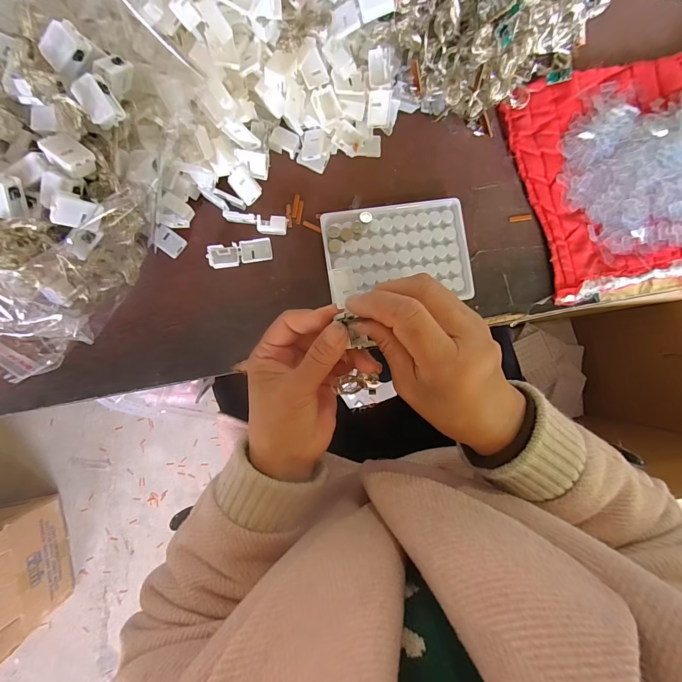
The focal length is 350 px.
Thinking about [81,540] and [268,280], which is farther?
[81,540]

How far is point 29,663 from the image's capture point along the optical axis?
0.97 m

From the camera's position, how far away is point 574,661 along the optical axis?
14.9cm

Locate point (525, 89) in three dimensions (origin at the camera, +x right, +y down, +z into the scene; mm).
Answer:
(174, -237, 334)

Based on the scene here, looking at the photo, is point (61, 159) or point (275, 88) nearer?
point (61, 159)

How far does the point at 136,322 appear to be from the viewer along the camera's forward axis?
0.32 meters

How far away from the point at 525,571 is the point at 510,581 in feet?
0.04

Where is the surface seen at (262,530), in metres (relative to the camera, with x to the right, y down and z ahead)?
(-0.060, 0.143, 0.267)

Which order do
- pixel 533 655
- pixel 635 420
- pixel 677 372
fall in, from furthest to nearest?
pixel 635 420 → pixel 677 372 → pixel 533 655

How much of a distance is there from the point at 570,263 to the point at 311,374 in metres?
0.28

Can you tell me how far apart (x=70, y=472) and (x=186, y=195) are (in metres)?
1.05

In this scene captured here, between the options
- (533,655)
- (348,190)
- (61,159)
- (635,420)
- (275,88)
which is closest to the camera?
(533,655)

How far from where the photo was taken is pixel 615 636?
155 mm

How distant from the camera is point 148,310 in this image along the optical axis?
31.8 centimetres

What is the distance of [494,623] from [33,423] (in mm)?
1247

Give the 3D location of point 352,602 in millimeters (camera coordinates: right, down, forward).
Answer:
(6, 147, 199)

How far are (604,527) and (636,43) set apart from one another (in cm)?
46.0

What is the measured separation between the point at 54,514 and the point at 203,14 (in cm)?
118.0

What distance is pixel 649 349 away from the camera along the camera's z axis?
0.81m

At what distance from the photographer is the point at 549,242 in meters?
0.34

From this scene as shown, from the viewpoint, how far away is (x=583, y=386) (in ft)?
3.37

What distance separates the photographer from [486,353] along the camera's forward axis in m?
0.19

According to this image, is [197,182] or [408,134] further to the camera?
[408,134]
